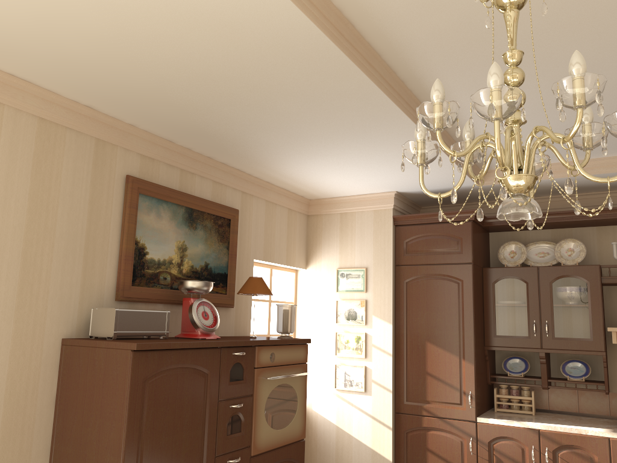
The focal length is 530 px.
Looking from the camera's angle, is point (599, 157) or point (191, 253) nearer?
point (191, 253)

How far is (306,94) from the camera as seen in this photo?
2481 millimetres

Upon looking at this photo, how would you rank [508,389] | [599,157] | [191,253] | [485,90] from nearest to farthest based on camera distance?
1. [485,90]
2. [191,253]
3. [599,157]
4. [508,389]

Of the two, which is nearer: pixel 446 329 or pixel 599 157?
pixel 599 157

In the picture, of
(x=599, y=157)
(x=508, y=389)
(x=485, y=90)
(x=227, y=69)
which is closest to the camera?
(x=485, y=90)

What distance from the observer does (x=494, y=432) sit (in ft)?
12.0

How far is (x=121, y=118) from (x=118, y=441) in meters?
1.61

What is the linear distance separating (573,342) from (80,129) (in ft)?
11.4

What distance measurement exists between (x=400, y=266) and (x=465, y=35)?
91.4 inches

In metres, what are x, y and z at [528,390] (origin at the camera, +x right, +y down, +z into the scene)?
(1.64, 1.18, 3.97)

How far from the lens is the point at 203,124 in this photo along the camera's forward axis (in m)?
2.90

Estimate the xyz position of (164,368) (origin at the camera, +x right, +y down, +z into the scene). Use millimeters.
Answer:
(-665, 632, 2462)

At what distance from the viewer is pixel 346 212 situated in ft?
14.7

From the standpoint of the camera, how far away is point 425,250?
4119mm

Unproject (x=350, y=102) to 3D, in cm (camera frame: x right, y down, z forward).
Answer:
(20, -62, 256)

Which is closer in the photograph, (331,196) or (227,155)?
(227,155)

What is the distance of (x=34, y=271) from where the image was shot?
2.45 m

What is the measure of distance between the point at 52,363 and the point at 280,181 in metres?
2.09

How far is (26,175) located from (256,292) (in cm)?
146

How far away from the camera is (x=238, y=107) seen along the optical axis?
266cm

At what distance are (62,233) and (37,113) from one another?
575 mm

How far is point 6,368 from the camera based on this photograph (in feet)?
7.59

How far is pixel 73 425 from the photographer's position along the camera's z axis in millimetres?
2409
